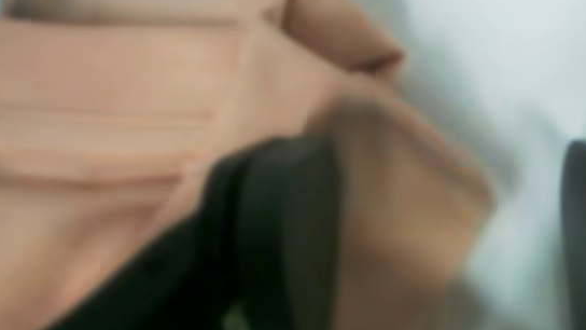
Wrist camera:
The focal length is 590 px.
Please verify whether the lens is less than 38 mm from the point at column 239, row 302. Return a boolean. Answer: false
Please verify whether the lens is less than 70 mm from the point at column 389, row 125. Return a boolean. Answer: false
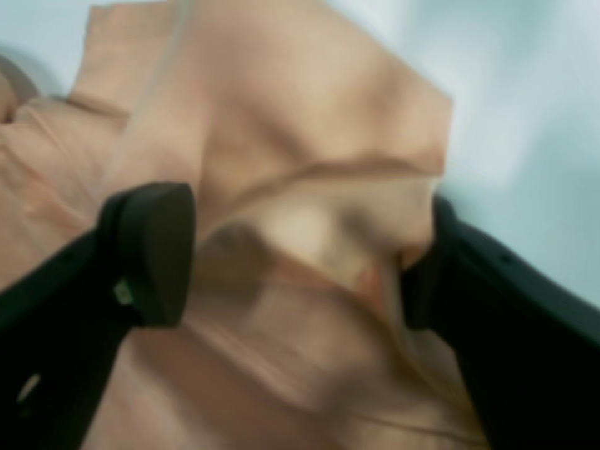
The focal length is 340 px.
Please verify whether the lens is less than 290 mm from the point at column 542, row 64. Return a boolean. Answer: true
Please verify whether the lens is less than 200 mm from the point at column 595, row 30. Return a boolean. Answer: true
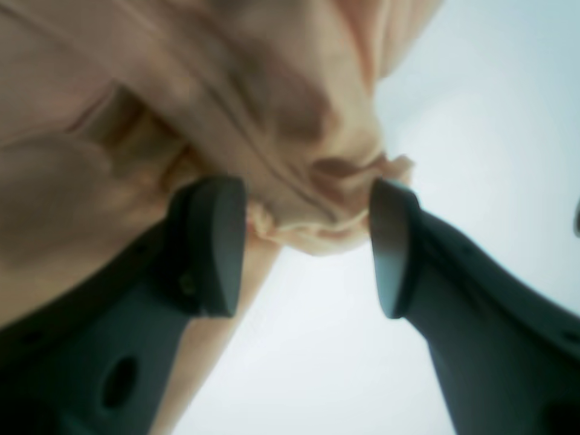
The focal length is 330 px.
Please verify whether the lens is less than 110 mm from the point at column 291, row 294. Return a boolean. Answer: false
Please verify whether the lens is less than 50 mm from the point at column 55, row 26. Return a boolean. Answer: false
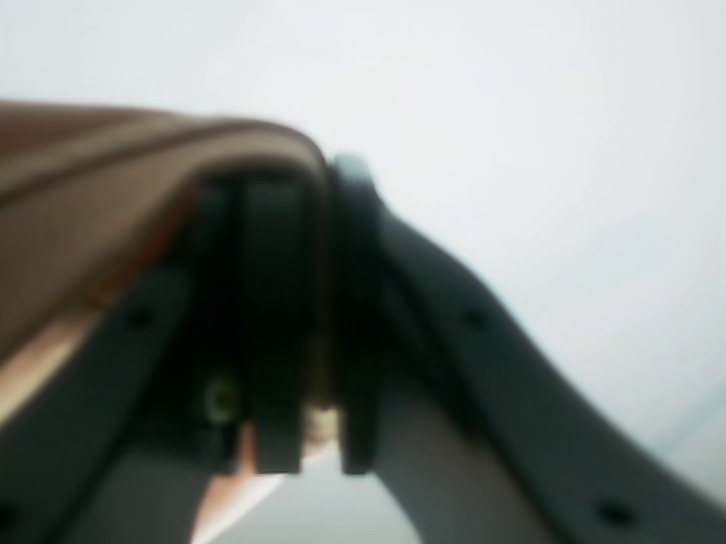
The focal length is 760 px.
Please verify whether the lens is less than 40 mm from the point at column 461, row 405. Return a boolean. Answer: false
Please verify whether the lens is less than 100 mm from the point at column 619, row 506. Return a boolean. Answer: true
